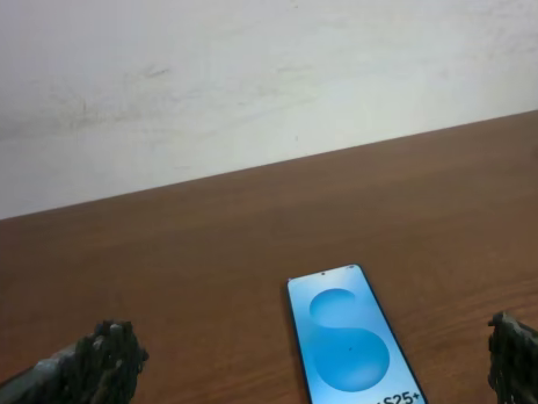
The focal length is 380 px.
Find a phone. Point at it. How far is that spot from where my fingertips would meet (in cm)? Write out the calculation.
Where the fingertips would meet: pixel (313, 342), depth ≈ 9.5 cm
Phone: pixel (358, 375), depth ≈ 26.8 cm
Ahead = object depth - fingertip depth = 26.8 - 9.5 = 17.3 cm
Right of the fingertips ≈ 3.1 cm
Down from the fingertips ≈ 8.5 cm
Straight-line distance = √(ahead² + right² + down²) = √(17.3² + 3.1² + 8.5²) = 19.5 cm
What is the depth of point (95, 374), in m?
0.08
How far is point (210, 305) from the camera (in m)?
0.35
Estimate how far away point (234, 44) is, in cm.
53.2
